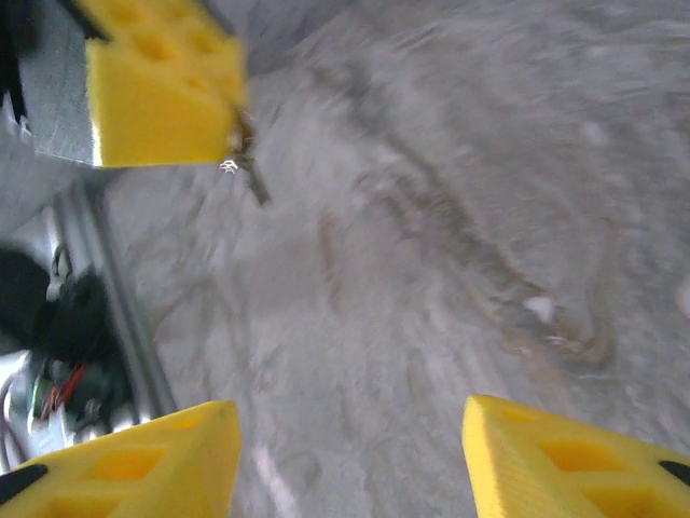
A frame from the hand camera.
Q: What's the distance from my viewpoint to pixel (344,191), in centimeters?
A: The z-distance from the camera to pixel (344,191) is 44.6 centimeters.
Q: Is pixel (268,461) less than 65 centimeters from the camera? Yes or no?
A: Yes
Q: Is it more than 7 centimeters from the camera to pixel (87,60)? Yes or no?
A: Yes
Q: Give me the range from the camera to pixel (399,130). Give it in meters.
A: Pixel (399,130) lies at roughly 0.464 meters from the camera.
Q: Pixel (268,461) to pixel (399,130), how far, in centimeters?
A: Pixel (268,461) and pixel (399,130) sit about 35.1 centimeters from each other.
